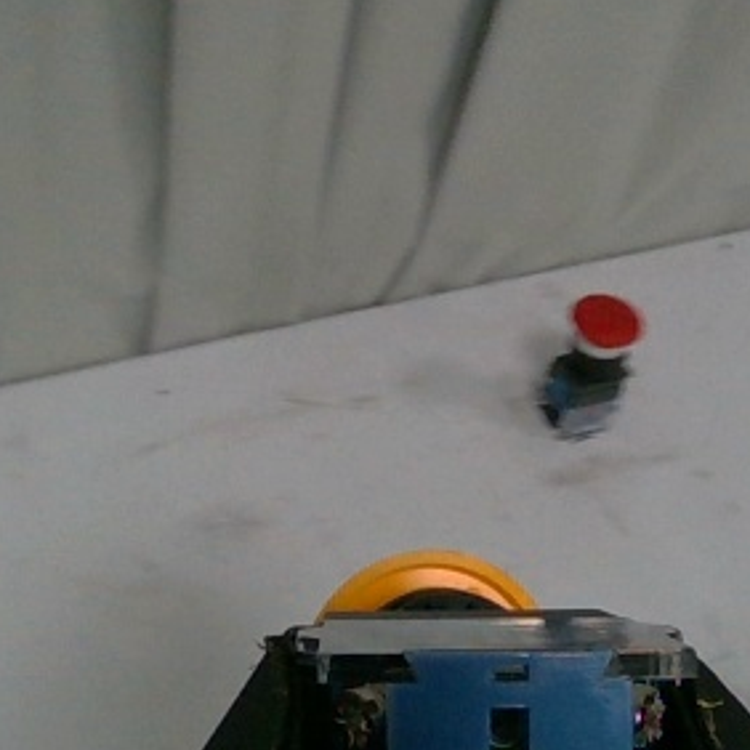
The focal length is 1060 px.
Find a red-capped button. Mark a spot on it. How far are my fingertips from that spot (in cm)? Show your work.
Where the fingertips would meet: at (469, 653), depth ≈ 10.2 cm
Red-capped button: at (607, 323), depth ≈ 53.7 cm
Ahead = object depth − fingertip depth = 53.7 − 10.2 = 43.5 cm
Right of the fingertips ≈ 10.8 cm
Down from the fingertips ≈ -7.5 cm
Distance = √(ahead² + right² + down²) = √(43.5² + 10.8² + (-7.5)²) = 45.4 cm
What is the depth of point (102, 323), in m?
0.545
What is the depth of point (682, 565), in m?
0.531
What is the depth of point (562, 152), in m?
0.571
